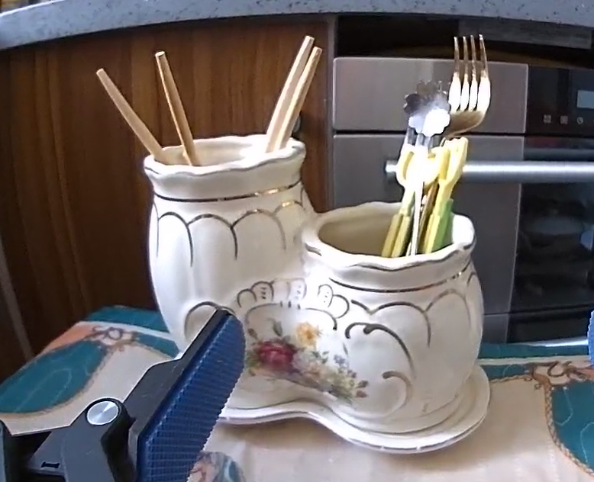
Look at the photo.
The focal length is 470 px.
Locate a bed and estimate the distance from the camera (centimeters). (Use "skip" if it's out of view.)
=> skip
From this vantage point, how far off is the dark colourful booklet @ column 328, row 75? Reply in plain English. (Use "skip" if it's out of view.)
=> skip
The point at column 278, row 130 is how far from the camera? Reply in plain English.
=> The estimated depth of the point at column 278, row 130 from the camera is 22.1 centimetres.
How far into the scene is the point at column 516, row 103, counting from the camera? Reply in plain English.
=> Measured from the camera, the point at column 516, row 103 is 42.1 centimetres away.
Locate a gold fork with one point. (Use "skip" if it's out of view.)
=> column 471, row 78
